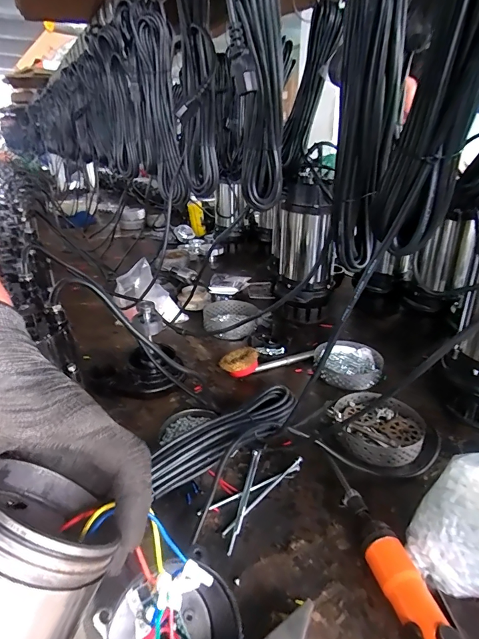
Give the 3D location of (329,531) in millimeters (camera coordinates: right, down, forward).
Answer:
(107, 252, 454)

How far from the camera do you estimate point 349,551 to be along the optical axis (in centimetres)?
43.2

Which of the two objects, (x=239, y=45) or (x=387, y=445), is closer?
(x=239, y=45)

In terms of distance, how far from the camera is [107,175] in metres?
2.645

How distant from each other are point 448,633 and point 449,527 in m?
0.087

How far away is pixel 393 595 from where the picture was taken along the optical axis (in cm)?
36.6

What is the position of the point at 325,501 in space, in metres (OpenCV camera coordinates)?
(0.111, 0.233, 0.491)

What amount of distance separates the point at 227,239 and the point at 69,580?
1.377 metres

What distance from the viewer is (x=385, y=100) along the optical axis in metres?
0.367

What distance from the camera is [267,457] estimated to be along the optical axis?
0.569 metres

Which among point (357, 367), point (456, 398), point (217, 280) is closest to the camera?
point (456, 398)

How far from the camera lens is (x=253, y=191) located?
1.870ft

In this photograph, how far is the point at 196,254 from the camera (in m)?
1.460

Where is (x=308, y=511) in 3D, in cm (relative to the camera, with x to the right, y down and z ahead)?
(8.7, 24.1, 48.0)

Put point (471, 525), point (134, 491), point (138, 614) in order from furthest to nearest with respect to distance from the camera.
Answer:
point (471, 525) → point (138, 614) → point (134, 491)

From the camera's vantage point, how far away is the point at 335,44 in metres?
0.745

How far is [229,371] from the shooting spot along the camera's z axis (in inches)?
28.82

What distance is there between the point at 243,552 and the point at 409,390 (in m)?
0.427

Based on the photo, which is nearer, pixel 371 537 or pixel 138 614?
pixel 138 614

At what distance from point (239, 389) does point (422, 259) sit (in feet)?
1.862

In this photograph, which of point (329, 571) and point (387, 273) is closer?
point (329, 571)

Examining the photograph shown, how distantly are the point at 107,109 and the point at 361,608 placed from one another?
128.9 cm

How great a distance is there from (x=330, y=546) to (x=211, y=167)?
0.618 metres
